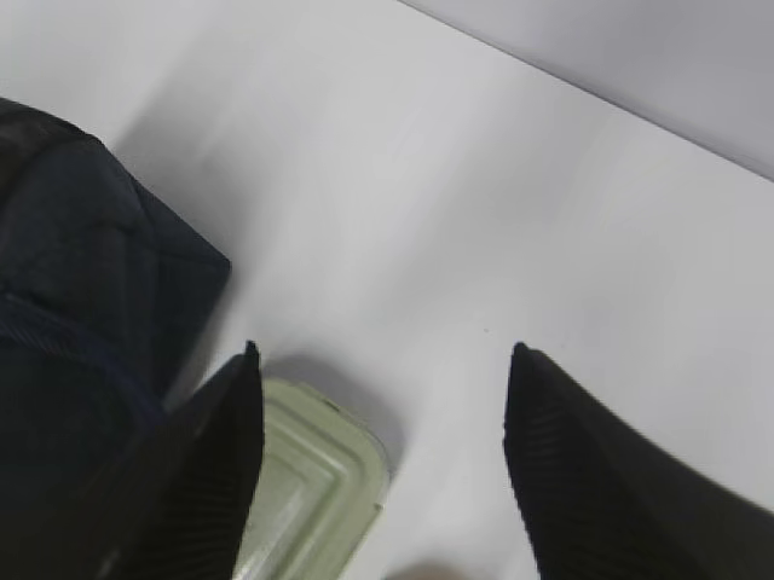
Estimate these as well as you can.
the box at column 311, row 489 side relative to gripper (left/right) = Left.
gripper advance to level with the box at column 311, row 489 = 0.139 m.
up/down move to align with the box at column 311, row 489 (tool frame) = Down: 0.163 m.
